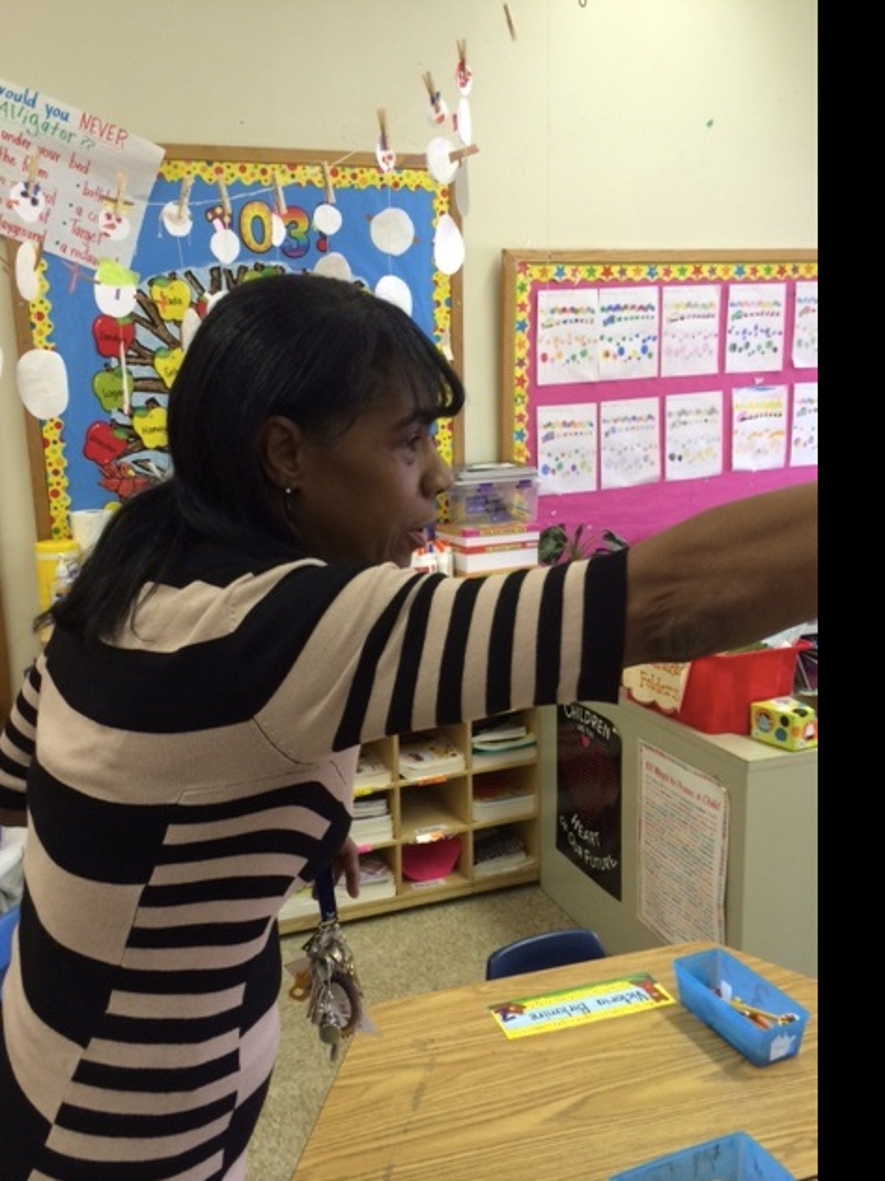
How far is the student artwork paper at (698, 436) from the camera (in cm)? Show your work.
Edges: (694, 392), (694, 478)
True size ≈ 29.7 cm
Size in pixels = 478 − 392 = 86 px
Focal length ≈ 1120 px
Depth = focal length × true size / size in pixels = 1120 × 29.7 / 86 = 386.8 cm
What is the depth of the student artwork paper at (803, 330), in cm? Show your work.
Edges: (803, 280), (803, 369)
True size ≈ 31.2 cm
Size in pixels = 369 − 280 = 89 px
Depth = focal length × true size / size in pixels = 1120 × 31.2 / 89 = 392.6 cm
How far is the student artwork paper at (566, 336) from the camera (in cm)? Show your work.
Edges: (567, 288), (567, 384)
True size ≈ 30.7 cm
Size in pixels = 384 − 288 = 96 px
Depth = focal length × true size / size in pixels = 1120 × 30.7 / 96 = 358.2 cm
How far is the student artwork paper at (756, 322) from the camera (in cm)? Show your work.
Edges: (755, 283), (755, 373)
True size ≈ 31.2 cm
Size in pixels = 373 − 283 = 90 px
Depth = focal length × true size / size in pixels = 1120 × 31.2 / 90 = 388.3 cm
